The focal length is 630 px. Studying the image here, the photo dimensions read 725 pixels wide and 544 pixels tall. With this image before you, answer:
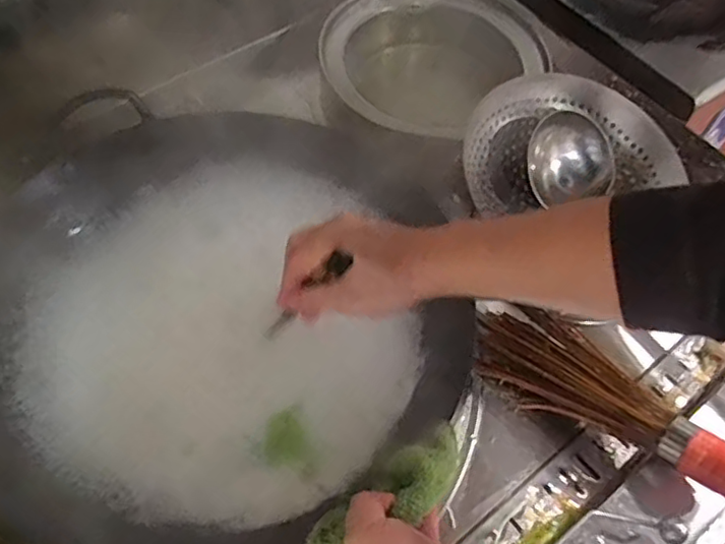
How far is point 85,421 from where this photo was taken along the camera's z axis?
52.5 cm

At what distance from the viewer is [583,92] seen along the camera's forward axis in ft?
2.583

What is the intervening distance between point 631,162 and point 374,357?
459mm

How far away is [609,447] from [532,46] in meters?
0.559

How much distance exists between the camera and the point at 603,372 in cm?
63.2

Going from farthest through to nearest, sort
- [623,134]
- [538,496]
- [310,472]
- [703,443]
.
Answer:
[623,134], [538,496], [703,443], [310,472]

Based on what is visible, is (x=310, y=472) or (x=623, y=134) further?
(x=623, y=134)

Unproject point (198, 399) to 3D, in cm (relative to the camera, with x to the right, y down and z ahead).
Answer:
(-14.1, 11.0, 54.5)

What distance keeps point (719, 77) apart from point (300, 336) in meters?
0.851

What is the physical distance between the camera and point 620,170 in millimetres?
806

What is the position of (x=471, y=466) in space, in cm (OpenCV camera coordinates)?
(11.1, 19.8, 63.7)

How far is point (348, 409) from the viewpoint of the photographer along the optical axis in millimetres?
540

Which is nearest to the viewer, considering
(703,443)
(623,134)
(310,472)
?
(310,472)

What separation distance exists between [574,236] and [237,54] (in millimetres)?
618

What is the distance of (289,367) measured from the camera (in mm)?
556

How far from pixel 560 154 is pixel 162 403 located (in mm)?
540

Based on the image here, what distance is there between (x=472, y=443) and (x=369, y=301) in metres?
0.281

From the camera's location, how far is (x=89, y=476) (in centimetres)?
50.5

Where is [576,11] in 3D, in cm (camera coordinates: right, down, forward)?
(34.4, -41.8, 102.5)

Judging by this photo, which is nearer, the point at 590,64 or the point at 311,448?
the point at 311,448

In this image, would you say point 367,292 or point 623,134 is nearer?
point 367,292

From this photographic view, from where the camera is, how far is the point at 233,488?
50.7 cm

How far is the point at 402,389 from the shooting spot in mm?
553
